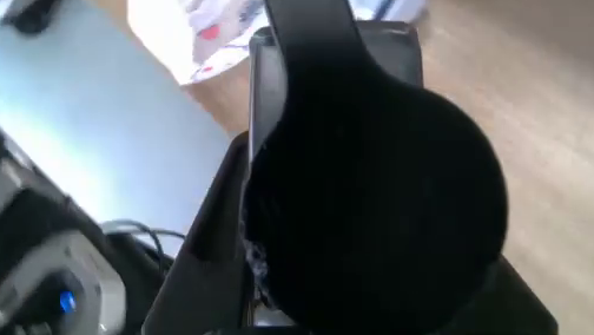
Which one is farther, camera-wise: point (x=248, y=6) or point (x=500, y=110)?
Point (x=248, y=6).
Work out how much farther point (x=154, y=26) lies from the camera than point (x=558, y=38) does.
0.125 m.
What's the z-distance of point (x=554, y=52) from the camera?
0.332 m.
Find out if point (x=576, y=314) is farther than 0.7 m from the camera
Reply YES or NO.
NO.
